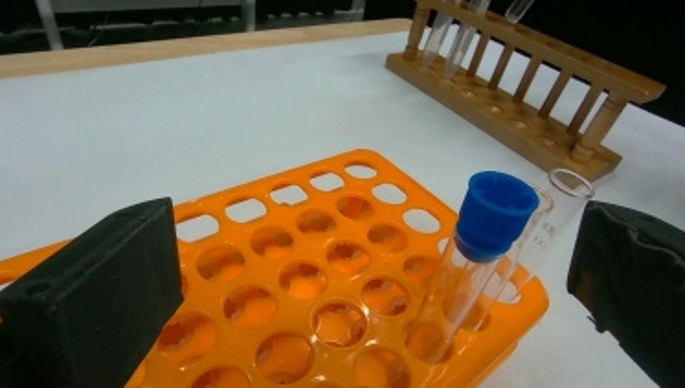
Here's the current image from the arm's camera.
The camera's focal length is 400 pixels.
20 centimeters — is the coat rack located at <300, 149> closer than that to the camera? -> Coat rack not visible.
Point to an orange rack, then give the depth in cm. -> <305, 289>, 15.4 centimeters
